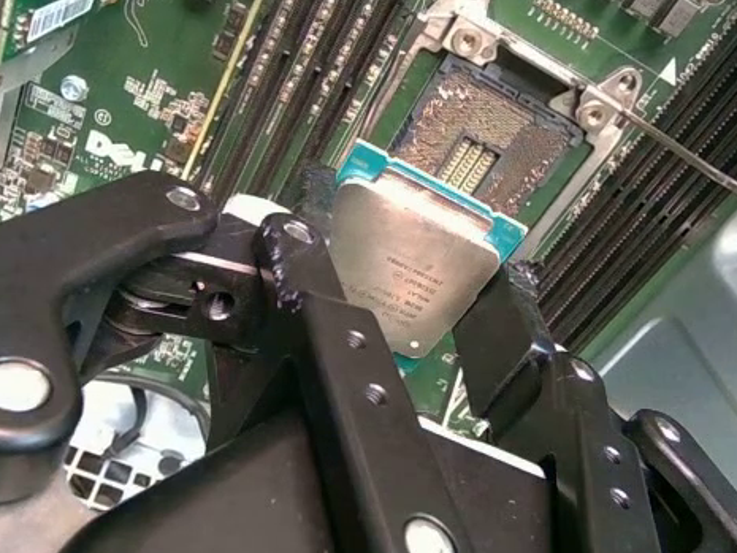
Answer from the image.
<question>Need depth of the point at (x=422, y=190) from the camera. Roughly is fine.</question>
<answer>0.14 meters</answer>
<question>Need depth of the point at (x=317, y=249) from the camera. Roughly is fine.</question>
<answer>0.11 meters</answer>
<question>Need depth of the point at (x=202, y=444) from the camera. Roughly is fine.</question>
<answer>0.30 meters</answer>
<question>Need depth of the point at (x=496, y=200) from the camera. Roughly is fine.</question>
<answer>0.21 meters</answer>
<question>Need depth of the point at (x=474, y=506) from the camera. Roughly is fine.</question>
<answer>0.08 meters</answer>
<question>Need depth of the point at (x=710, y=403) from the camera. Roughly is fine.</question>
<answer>0.20 meters</answer>
